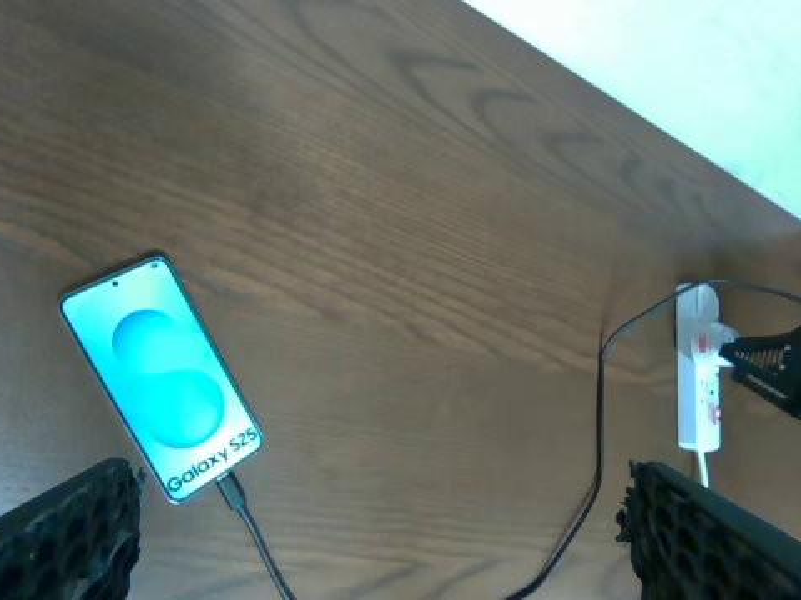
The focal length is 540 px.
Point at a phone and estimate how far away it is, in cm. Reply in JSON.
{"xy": [130, 315], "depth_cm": 33.4}
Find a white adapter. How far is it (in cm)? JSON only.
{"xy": [701, 334], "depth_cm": 64.0}
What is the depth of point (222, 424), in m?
0.36
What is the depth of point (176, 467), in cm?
33.9
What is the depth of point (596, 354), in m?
0.59
